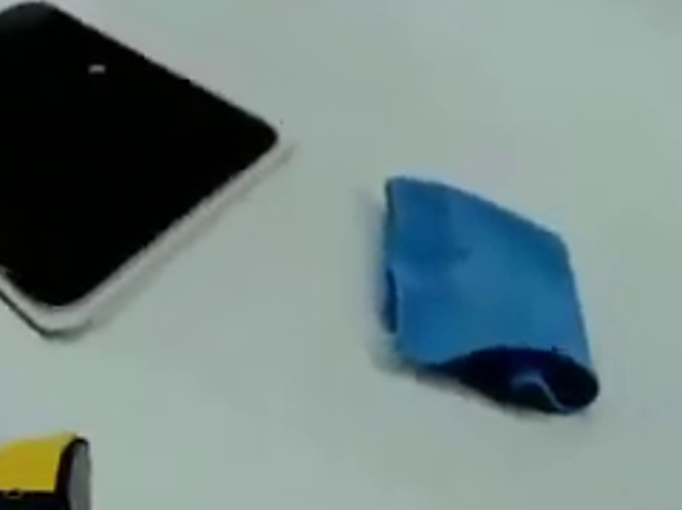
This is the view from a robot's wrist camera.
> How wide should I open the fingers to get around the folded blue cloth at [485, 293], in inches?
Something like 3.6 in.
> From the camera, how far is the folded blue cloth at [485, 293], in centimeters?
The depth is 23.8 cm.
